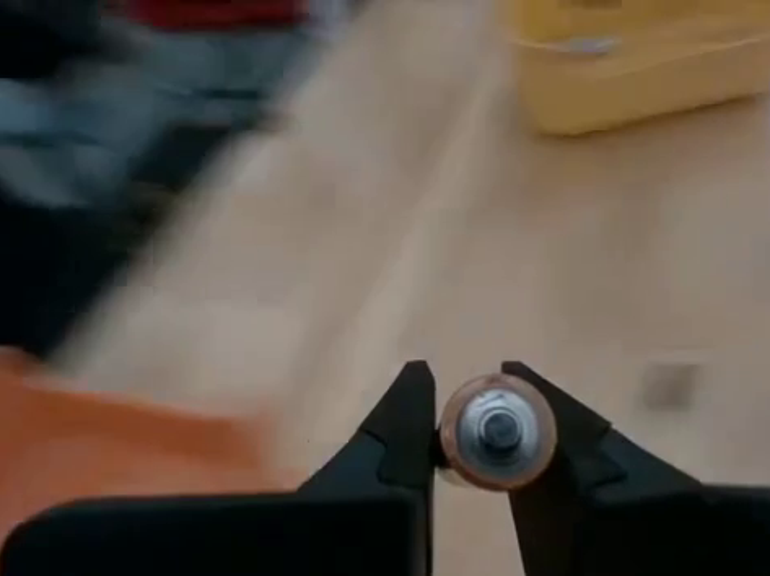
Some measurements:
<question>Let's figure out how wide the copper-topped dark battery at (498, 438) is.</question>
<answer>1.5 centimeters</answer>
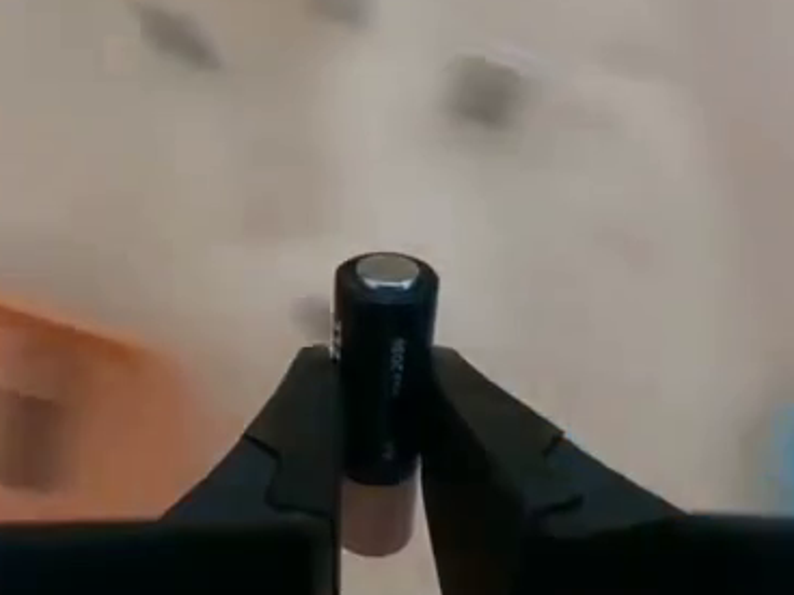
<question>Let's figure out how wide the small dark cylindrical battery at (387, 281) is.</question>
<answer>1.2 centimeters</answer>
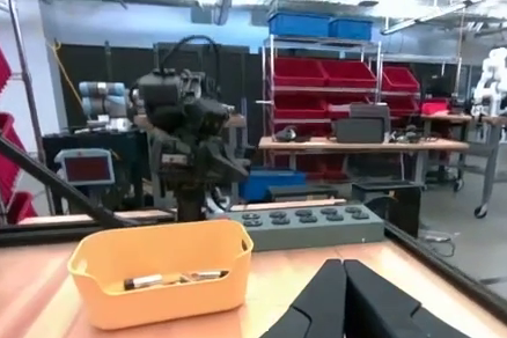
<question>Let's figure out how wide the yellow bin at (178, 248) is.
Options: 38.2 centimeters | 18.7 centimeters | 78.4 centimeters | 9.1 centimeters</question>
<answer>18.7 centimeters</answer>
